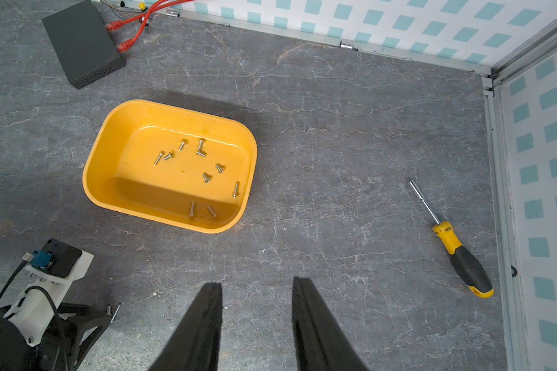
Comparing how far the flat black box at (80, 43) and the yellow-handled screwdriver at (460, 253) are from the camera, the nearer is the yellow-handled screwdriver.
